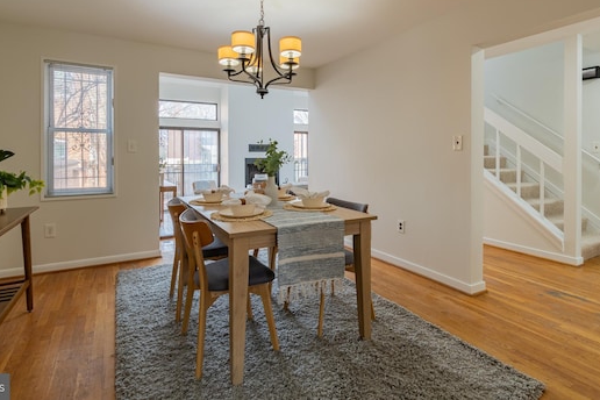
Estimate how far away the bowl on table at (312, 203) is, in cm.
230.3
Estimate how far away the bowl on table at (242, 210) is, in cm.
200.4
